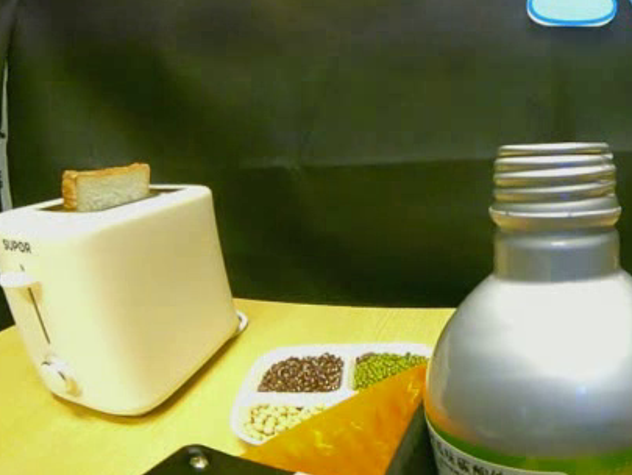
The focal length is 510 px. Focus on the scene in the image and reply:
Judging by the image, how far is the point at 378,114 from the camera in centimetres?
55.5

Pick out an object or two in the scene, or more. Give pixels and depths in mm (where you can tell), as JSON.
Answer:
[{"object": "white toaster", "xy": [111, 300]}, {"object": "silver bottle", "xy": [559, 394], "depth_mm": 84}, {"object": "wooden table", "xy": [21, 441]}]

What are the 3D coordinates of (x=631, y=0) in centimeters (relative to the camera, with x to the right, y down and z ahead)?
(33.5, -31.2, 43.9)

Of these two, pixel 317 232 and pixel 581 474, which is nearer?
pixel 581 474

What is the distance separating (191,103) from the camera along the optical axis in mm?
631

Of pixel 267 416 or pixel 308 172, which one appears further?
pixel 308 172

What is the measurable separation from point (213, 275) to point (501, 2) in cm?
44.5

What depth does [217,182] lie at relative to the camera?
2.093ft

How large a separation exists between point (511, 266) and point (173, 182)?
2.013 ft

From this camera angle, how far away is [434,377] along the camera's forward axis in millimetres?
109

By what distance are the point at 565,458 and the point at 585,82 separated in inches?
20.67

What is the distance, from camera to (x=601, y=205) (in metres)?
0.09

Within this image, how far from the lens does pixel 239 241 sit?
64.5 cm

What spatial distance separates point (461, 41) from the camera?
1.678 ft

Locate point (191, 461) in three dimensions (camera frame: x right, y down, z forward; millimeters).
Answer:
(-33, 52, 96)

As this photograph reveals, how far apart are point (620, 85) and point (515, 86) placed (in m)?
0.12

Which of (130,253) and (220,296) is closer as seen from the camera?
(130,253)

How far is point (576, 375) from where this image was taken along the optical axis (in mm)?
84
